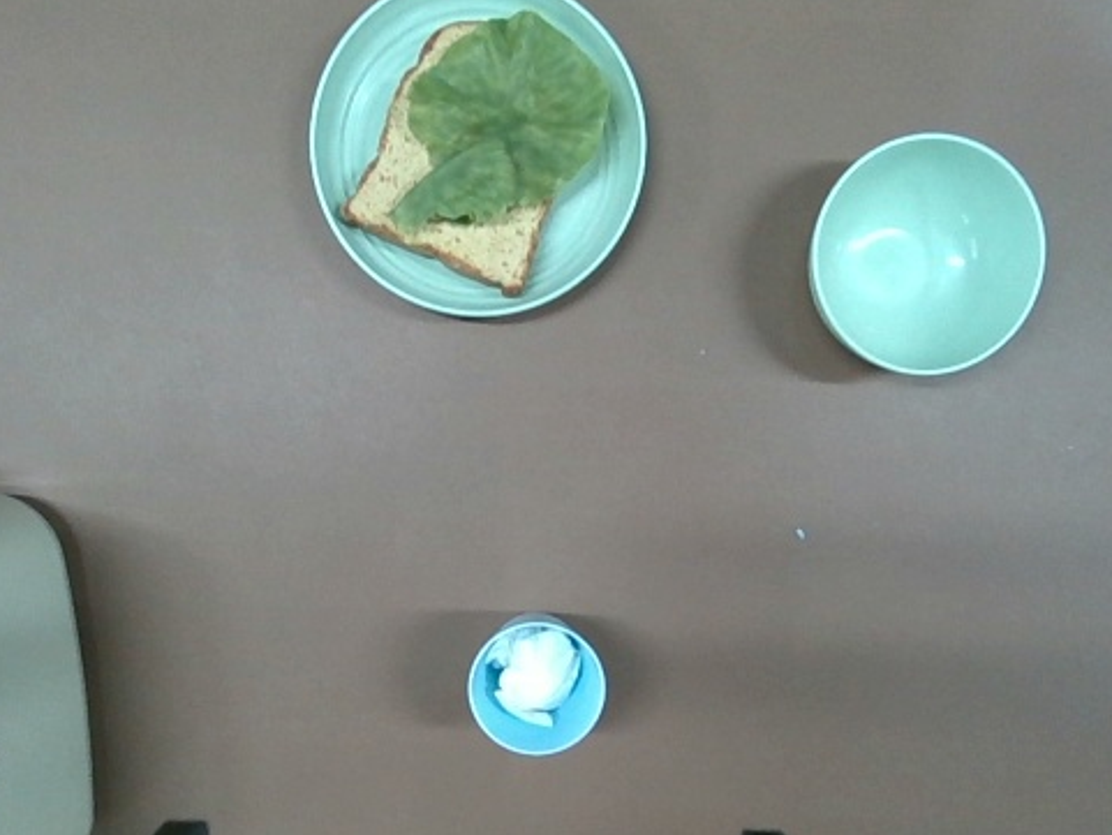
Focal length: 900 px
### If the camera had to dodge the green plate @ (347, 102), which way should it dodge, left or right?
Right

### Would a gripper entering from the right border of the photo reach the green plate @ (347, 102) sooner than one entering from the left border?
No

